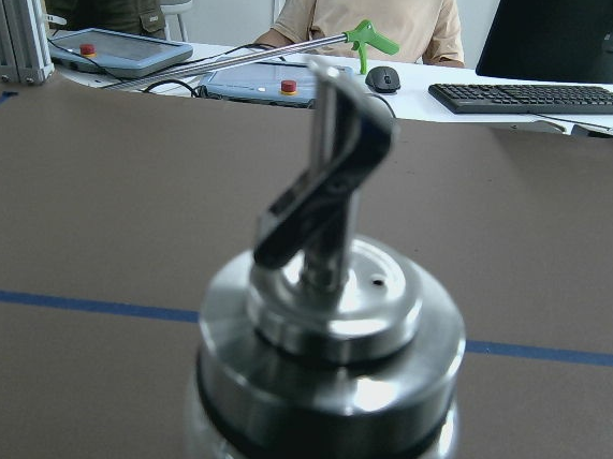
> So how far is the point at 130,153 from the point at 360,279 (cm)?
46.2
> Does the point at 599,60 fall at a range of less than 32 cm from the camera? Yes or no?
No.
> How far is the point at 130,153 from where the picture was taken (cm)?
50.8
